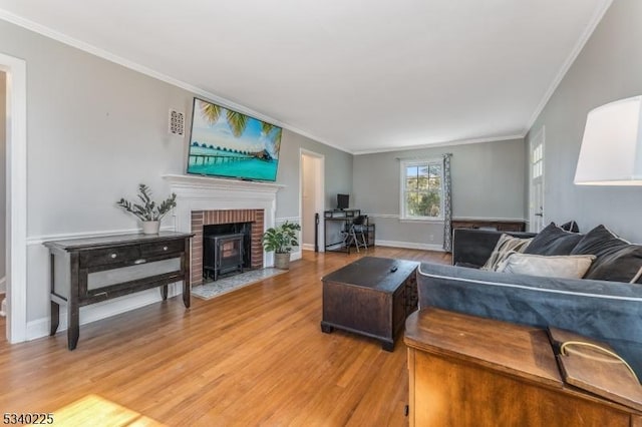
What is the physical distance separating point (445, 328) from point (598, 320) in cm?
48

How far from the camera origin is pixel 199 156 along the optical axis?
339cm

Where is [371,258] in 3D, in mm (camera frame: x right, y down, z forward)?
(568, 501, 3170)

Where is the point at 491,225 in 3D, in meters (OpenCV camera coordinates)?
(3.41, 0.23, 5.66)

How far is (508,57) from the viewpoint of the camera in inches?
104

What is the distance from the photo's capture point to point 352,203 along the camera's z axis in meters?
7.45

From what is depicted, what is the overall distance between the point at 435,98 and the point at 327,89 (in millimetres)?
1428

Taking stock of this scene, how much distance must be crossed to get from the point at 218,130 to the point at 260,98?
702 millimetres

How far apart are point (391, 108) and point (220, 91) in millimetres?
2322

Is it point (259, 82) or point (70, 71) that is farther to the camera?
point (259, 82)

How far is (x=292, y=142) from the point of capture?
5176 millimetres

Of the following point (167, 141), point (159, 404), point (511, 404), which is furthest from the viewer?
point (167, 141)

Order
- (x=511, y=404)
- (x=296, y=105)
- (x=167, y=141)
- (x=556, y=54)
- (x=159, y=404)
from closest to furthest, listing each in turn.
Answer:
(x=511, y=404) → (x=159, y=404) → (x=556, y=54) → (x=167, y=141) → (x=296, y=105)

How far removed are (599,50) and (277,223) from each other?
415 centimetres

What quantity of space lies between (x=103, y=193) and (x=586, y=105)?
4204 millimetres

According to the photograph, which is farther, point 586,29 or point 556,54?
point 556,54

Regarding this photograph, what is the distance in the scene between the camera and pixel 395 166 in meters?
6.87

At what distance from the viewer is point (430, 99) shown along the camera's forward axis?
3689 mm

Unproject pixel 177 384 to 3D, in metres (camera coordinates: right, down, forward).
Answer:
(-0.86, 1.03, 1.70)

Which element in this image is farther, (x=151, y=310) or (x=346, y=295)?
(x=151, y=310)

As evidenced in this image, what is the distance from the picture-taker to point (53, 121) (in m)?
2.32

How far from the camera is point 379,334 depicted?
2.15m

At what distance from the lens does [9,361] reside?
6.22 feet
